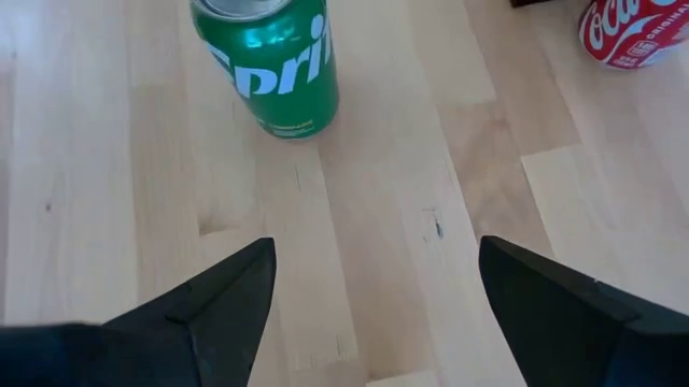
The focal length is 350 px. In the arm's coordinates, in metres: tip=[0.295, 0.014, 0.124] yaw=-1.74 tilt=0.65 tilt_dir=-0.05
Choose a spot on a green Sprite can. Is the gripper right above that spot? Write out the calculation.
Green Sprite can: at (266, 38)
Going straight down, the gripper lands at: (376, 275)
Gap right in the picture ≈ -0.047 m
Gap up in the picture ≈ 0.098 m
Picture right, in the arm's axes = (cos(yaw), sin(yaw)) = (cos(-1.74), sin(-1.74)) = (-0.168, -0.986)
Picture up, in the arm's axes = (-sin(yaw), cos(yaw)) = (0.986, -0.168)
Move = gap right * picture right + gap up * picture up = -0.047 * (-0.168, -0.986) + 0.098 * (0.986, -0.168) = (0.105, 0.030) m
Goal = tip + move = (0.295, 0.014) + (0.105, 0.030) = (0.400, 0.044) m
Length of the move = sqrt(0.105^2 + 0.030^2) = 0.109 m
Lined up (within 0.02 m)? 0.109 >= 0.02, so no
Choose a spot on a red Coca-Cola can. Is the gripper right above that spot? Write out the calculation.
Red Coca-Cola can: at (632, 30)
Going straight down, the gripper lands at: (376, 275)
Gap right in the picture ≈ 0.171 m
Gap up in the picture ≈ 0.156 m
Picture right, in the arm's axes = (cos(yaw), sin(yaw)) = (cos(-1.74), sin(-1.74)) = (-0.168, -0.986)
Picture up, in the arm's axes = (-sin(yaw), cos(yaw)) = (0.986, -0.168)
Move = gap right * picture right + gap up * picture up = 0.171 * (-0.168, -0.986) + 0.156 * (0.986, -0.168) = (0.125, -0.195) m
Goal = tip + move = (0.295, 0.014) + (0.125, -0.195) = (0.420, -0.181) m
Length of the move = sqrt(0.125^2 + (-0.195)^2) = 0.232 m
Lined up (within 0.02 m)? 0.232 >= 0.02, so no
